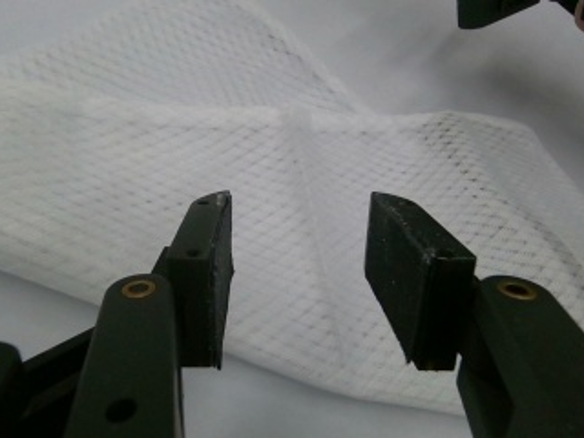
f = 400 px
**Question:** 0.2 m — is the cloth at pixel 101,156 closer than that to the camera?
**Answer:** Yes.

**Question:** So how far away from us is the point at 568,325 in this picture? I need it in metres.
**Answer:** Around 0.067 m.

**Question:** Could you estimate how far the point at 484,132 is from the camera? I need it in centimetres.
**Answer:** Maybe 27.9 cm.

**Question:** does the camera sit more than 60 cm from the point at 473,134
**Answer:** No.

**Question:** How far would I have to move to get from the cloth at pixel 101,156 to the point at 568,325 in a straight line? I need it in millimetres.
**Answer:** My estimate is 166 mm.

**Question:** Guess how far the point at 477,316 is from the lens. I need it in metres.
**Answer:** Roughly 0.074 m.

